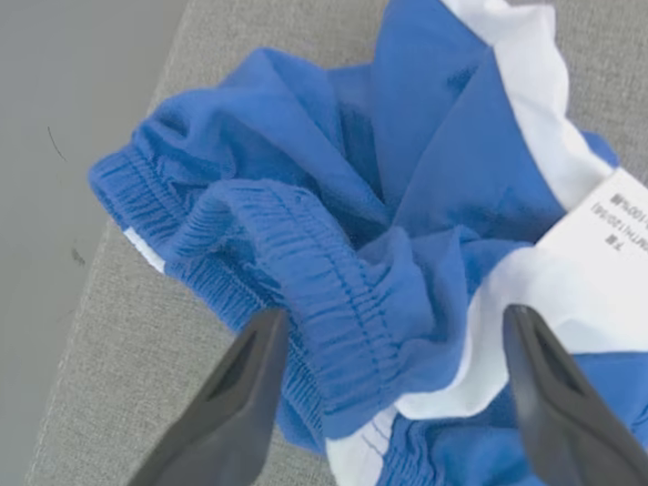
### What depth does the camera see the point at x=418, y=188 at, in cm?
15.9

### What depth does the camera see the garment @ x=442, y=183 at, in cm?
15.4

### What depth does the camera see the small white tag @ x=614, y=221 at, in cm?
12.5

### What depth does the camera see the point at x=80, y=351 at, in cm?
24.1

